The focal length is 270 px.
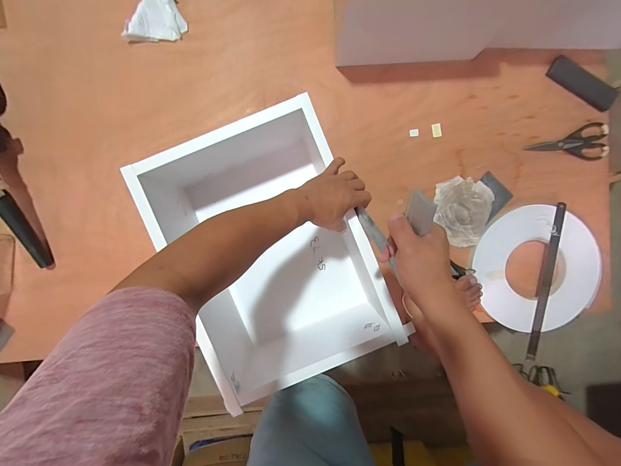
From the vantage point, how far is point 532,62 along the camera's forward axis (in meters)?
0.74

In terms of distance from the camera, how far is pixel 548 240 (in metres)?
0.73

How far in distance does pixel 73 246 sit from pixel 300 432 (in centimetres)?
74.8

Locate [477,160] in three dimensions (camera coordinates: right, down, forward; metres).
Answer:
(0.455, -0.197, 0.746)

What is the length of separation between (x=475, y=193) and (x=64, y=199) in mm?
1065

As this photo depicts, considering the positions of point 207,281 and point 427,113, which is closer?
point 207,281

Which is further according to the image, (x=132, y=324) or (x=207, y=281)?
(x=207, y=281)

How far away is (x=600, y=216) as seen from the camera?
75.4 centimetres

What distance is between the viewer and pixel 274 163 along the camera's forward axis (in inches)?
28.07

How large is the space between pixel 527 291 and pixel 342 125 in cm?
67.1

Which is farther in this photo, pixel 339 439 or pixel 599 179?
pixel 599 179

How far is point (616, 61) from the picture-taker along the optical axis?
4.868ft

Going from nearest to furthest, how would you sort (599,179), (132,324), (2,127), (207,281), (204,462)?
1. (132,324)
2. (207,281)
3. (2,127)
4. (599,179)
5. (204,462)

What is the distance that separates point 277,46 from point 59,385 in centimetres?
77.3

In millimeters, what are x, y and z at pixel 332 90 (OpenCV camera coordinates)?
(57, -374, 721)

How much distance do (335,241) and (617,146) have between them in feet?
4.12

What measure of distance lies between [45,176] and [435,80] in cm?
102.9

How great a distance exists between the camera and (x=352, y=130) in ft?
2.40

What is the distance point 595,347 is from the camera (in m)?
1.24

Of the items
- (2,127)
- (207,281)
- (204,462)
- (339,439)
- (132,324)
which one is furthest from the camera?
(204,462)

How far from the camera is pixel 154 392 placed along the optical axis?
0.617 feet

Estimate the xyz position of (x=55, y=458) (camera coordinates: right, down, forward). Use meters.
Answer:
(-0.129, 0.114, 0.139)

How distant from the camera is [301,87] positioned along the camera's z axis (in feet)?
2.36
